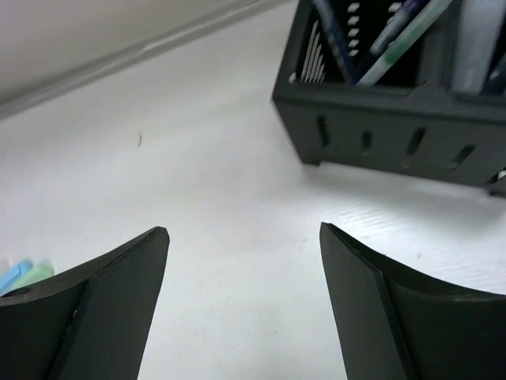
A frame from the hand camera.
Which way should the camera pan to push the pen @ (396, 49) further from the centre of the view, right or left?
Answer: left
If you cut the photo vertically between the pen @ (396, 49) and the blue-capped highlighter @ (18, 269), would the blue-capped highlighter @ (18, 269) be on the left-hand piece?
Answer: yes
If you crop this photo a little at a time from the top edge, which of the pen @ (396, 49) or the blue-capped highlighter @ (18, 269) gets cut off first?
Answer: the pen
